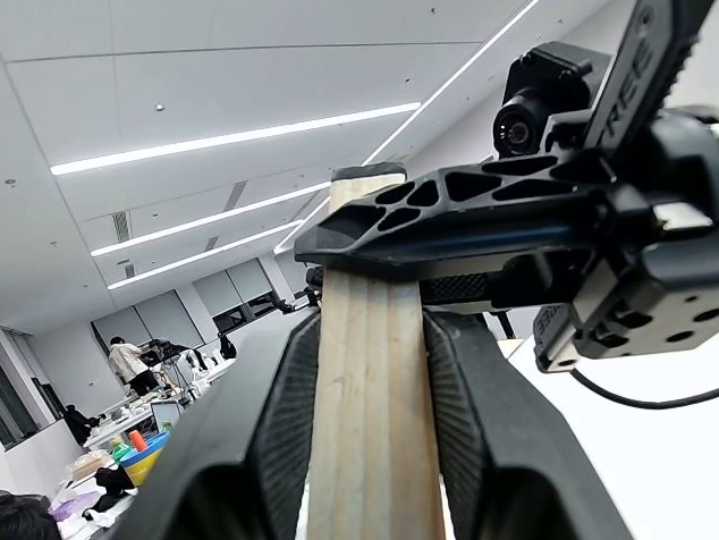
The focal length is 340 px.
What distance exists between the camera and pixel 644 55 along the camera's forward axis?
9.0 cm

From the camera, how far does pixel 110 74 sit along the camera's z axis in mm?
2142

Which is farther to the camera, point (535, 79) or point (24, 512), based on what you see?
point (24, 512)

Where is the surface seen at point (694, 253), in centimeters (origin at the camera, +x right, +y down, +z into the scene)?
(8.6, -0.4, 8.6)

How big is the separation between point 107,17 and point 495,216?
248.5cm

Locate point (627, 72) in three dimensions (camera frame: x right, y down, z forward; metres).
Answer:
(0.074, -0.055, 0.097)

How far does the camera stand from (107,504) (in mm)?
975

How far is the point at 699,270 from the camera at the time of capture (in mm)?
84

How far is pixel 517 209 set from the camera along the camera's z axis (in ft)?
0.33

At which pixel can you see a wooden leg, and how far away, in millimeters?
(366, 429), 79 millimeters

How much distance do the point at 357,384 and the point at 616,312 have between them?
8.0 cm

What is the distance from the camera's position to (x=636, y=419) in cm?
39.9

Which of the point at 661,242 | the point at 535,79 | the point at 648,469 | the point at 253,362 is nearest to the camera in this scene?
the point at 253,362

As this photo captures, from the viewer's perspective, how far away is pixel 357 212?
0.11 meters

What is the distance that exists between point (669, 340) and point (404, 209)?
9.4 centimetres

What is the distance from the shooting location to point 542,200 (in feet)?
0.33

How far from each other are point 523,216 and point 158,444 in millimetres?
710

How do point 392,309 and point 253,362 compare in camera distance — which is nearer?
point 253,362
